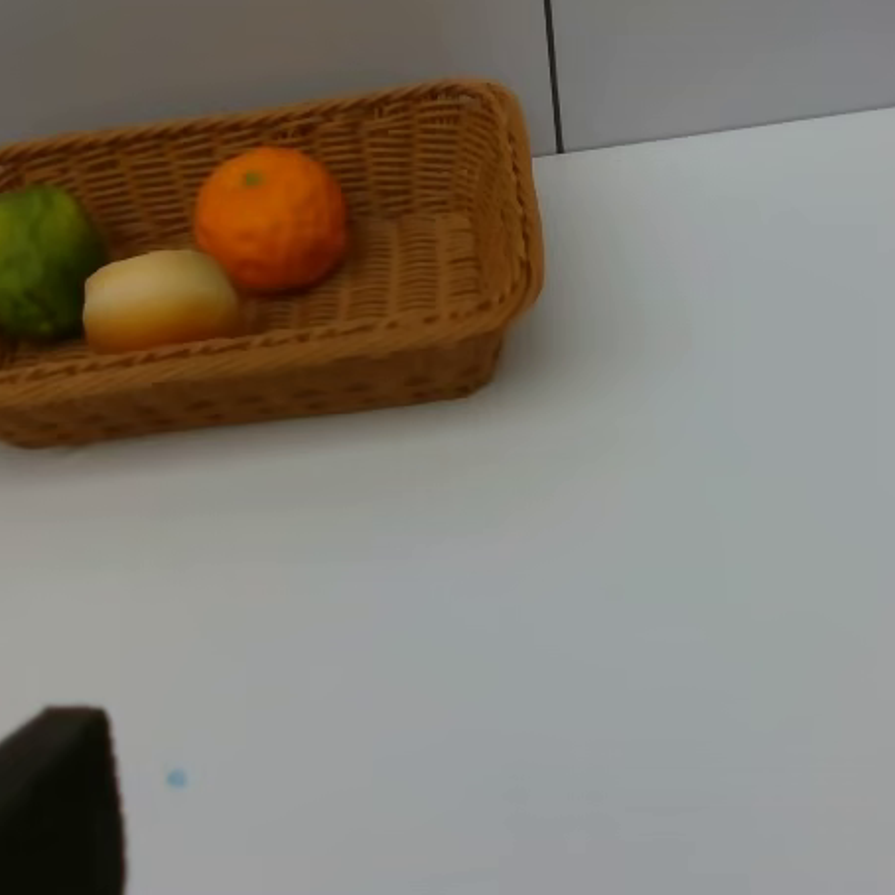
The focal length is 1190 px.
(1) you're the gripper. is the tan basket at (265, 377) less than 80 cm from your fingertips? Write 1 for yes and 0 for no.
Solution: 1
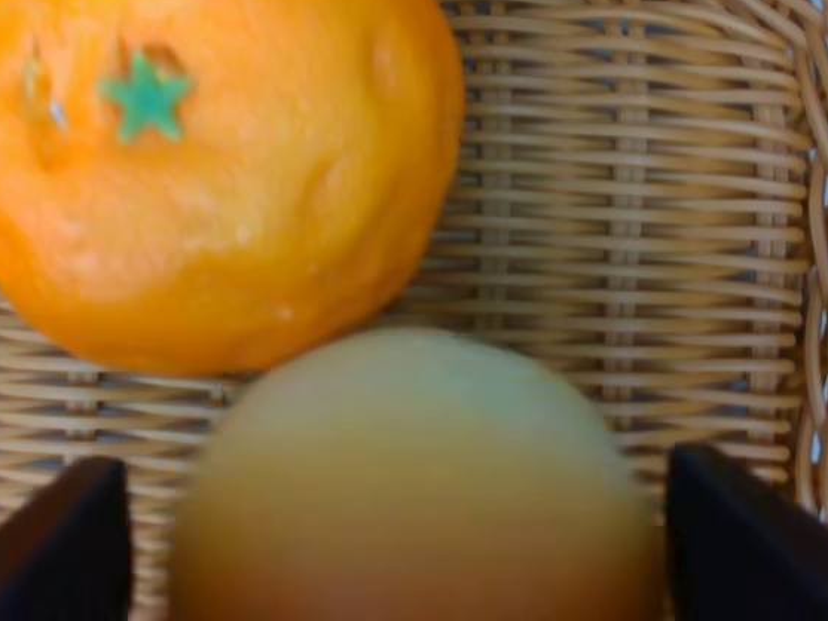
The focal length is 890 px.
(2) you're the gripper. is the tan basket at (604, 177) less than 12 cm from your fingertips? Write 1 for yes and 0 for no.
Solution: 1
